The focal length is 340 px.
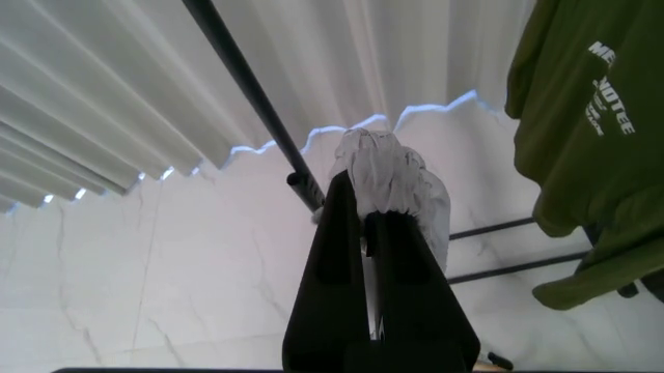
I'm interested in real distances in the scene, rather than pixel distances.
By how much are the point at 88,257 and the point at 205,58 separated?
1.148m

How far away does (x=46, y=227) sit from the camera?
1.700 meters

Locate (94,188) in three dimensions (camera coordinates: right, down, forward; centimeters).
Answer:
(-116.9, 0.7, 162.4)

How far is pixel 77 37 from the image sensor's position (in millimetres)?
927

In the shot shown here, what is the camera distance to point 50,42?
94.9 cm

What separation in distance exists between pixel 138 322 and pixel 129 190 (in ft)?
2.207

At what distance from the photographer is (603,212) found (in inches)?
21.34

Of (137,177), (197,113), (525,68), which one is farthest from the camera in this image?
(137,177)

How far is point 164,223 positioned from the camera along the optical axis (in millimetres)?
1520

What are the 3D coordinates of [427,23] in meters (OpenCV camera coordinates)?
(0.300, -0.514, 1.047)

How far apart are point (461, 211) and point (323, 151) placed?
0.623m

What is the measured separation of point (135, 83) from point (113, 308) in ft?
3.088

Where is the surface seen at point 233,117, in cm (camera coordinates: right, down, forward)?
(-39.9, -28.1, 135.8)

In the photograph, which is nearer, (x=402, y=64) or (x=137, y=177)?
(x=402, y=64)

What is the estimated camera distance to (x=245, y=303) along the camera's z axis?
125.7 cm

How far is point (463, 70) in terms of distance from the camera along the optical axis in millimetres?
1258

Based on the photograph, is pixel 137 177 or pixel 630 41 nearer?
pixel 630 41

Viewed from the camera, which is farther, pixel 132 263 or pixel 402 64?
pixel 132 263

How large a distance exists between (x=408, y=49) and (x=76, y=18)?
983mm

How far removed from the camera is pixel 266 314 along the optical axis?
1219 mm

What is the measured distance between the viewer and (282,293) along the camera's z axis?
1.238 m

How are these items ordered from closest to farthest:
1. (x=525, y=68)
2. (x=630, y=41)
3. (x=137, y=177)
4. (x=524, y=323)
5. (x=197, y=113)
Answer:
1. (x=630, y=41)
2. (x=525, y=68)
3. (x=524, y=323)
4. (x=197, y=113)
5. (x=137, y=177)

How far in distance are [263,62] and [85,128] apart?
0.763 metres
